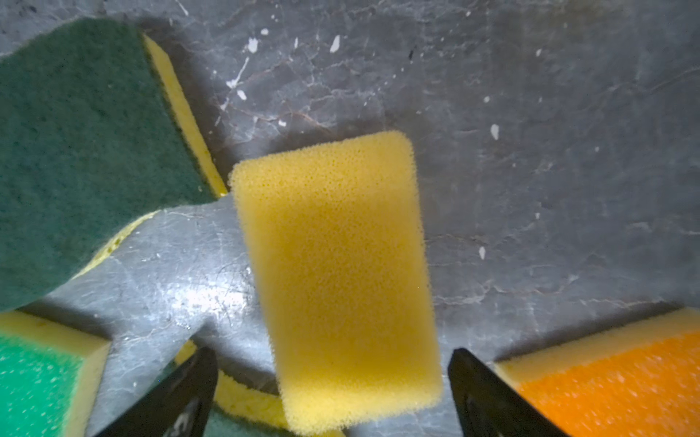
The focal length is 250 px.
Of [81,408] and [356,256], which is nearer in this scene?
[356,256]

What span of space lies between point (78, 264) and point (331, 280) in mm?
100

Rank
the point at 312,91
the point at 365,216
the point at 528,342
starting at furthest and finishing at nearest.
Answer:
the point at 528,342 > the point at 312,91 > the point at 365,216

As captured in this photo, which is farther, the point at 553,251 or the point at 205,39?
the point at 553,251

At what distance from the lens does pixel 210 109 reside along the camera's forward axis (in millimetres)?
111

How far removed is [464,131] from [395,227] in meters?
0.063

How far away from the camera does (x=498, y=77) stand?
0.380 ft

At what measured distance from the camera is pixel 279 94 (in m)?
0.112

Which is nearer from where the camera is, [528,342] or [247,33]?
[247,33]

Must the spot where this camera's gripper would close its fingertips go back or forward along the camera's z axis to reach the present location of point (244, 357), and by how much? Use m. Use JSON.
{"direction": "forward", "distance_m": 0.034}

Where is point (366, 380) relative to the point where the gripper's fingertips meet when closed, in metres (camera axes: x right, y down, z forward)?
(0.011, 0.011, 0.005)

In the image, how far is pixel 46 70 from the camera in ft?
0.289

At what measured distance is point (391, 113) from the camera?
116 mm

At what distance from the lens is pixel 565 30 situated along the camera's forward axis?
0.114 m

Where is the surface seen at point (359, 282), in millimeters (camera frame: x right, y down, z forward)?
(9, 23, 95)

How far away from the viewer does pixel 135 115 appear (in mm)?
90

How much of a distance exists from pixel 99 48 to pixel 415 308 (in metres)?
0.148

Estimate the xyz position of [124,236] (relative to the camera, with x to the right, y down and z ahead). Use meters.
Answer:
(-0.099, 0.007, 0.115)

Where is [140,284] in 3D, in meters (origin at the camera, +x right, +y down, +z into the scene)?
(-0.096, 0.030, 0.121)

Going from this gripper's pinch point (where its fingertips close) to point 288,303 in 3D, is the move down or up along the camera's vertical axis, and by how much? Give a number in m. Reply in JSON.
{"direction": "up", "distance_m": 0.020}

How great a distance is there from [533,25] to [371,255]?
12.6cm

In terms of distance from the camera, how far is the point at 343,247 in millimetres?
93

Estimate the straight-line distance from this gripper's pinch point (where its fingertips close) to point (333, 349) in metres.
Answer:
0.004

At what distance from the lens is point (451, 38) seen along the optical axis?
4.42 inches

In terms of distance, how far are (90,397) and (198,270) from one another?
3.15 inches

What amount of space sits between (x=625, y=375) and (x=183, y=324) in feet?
0.727

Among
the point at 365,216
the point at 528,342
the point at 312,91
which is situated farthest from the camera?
the point at 528,342
